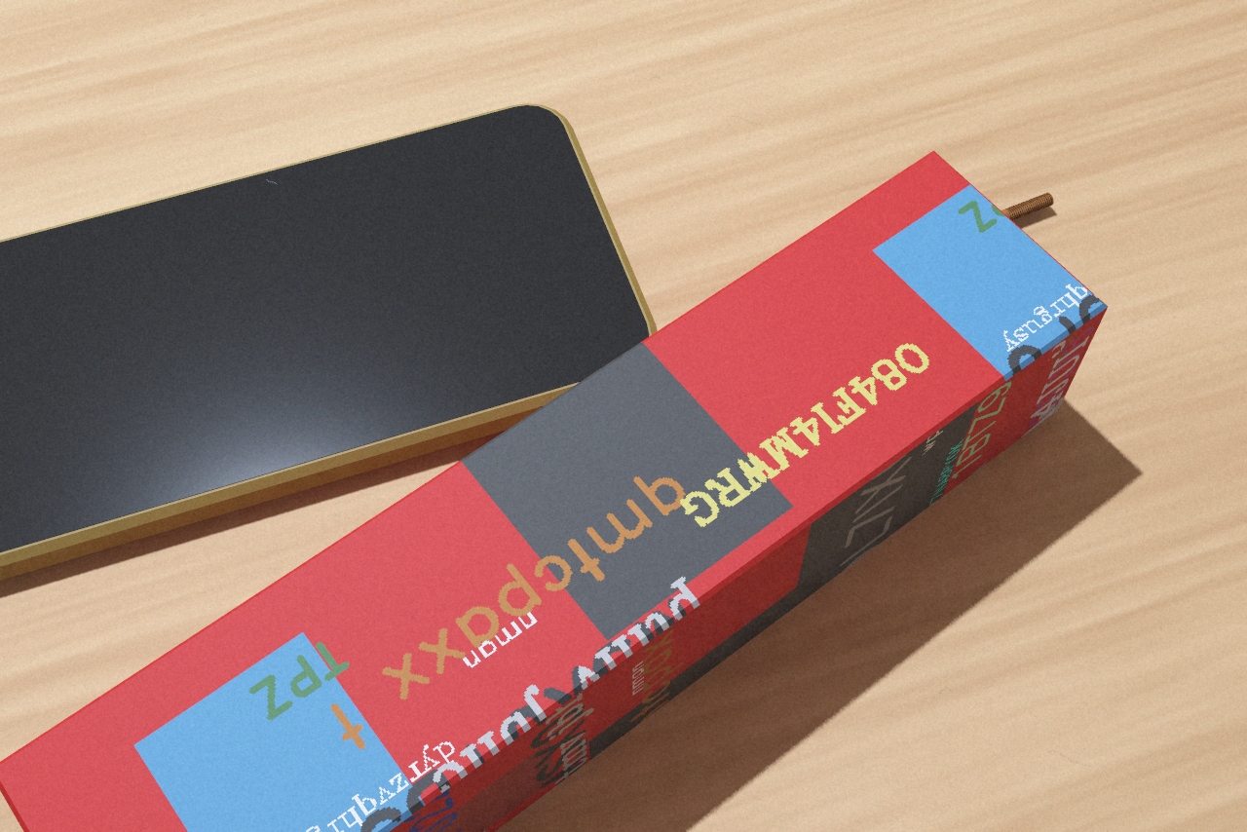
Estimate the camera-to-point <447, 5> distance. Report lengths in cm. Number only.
36.1
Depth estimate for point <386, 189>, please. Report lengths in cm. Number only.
32.4
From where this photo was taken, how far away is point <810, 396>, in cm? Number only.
26.4
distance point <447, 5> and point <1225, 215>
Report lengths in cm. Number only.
18.1
